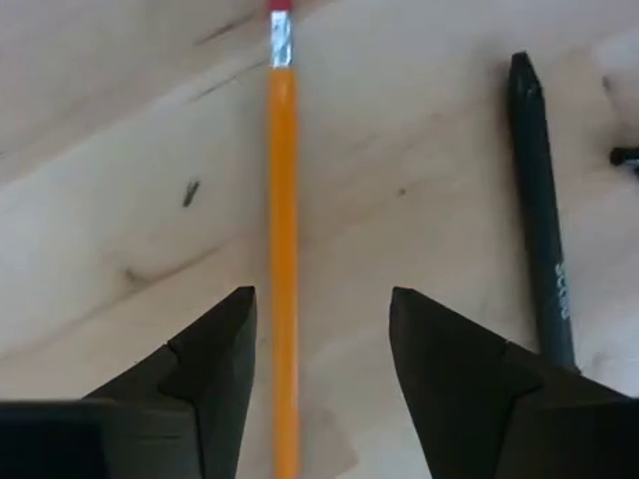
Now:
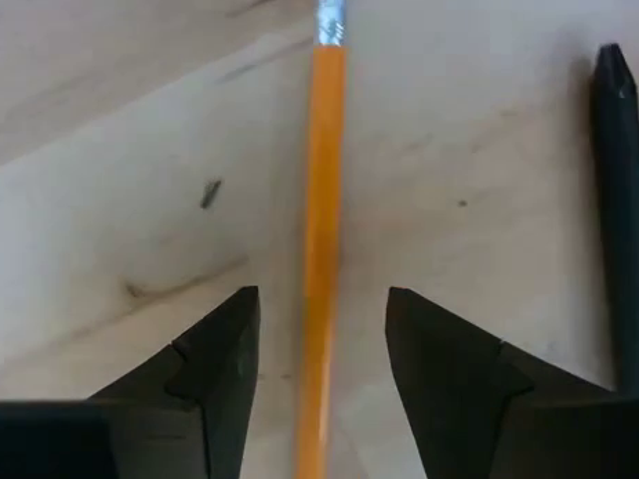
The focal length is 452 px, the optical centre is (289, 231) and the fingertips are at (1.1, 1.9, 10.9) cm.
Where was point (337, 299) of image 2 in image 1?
[300, 274]
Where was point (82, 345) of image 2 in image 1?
[93, 322]
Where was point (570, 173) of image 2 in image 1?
[492, 162]
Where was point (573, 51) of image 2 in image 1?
[490, 59]
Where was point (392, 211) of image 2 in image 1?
[344, 201]
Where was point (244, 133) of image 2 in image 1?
[215, 142]
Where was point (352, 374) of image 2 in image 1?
[316, 336]
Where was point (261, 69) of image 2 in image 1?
[225, 88]
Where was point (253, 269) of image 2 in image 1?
[230, 253]
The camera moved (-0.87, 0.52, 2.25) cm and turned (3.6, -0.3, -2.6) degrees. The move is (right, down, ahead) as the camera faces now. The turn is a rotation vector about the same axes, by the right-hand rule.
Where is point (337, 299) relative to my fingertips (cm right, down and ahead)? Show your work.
Same point in image 1: (300, 274)
Lens distortion: small
Corrected for the turn = (300, 274) rotated by (-3.6, 0.3, 2.6) degrees = (300, 303)
Parallax in x = 300 - 337 = -37 px
Pixels from centre = 300 - 289 = 11 px
Depth = (focal length * move right - pixels from centre * move ahead) / parallax = (452 * (-0.87) - 11 * 2.25) / (-37) = (-393.24 - 24.75) / (-37) = -417.99 / (-37) = 11.3 cm
Right of the camera = (x - centre x) * depth / focal length = (337 - 289) * 11.3 / 452 = 1.2 cm
Down from the camera = (y - centre y) * depth / focal length = (299 - 231) * 11.3 / 452 = 1.7 cm
From the fingertips = (right, down, depth) - fingertips = (1.2, 1.7, 11.3) - (1.1, 1.9, 10.9) = (0.1, -0.2, 0.4) cm
Would closing now pinch that exact spot? yes
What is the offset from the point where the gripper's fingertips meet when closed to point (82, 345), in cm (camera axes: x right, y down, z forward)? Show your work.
Same point in image 1: (93, 322)
Lens distortion: small
Corrected for the turn = (93, 322) rotated by (-3.6, 0.3, 2.6) degrees = (88, 343)
Parallax in x = 88 - 82 = 6 px, too small to triangulate
Estimated depth ≈ 10.9 cm
Right of the camera = (x - centre x) * depth / focal length = (82 - 289) * 10.9 / 452 = -5.0 cm
Down from the camera = (y - centre y) * depth / focal length = (345 - 231) * 10.9 / 452 = 2.7 cm
From the fingertips = (right, down, depth) - fingertips = (-5.0, 2.7, 10.9) - (1.1, 1.9, 10.9) = (-6.1, 0.8, 0.0) cm
Would closing now pinch that exact spot? no
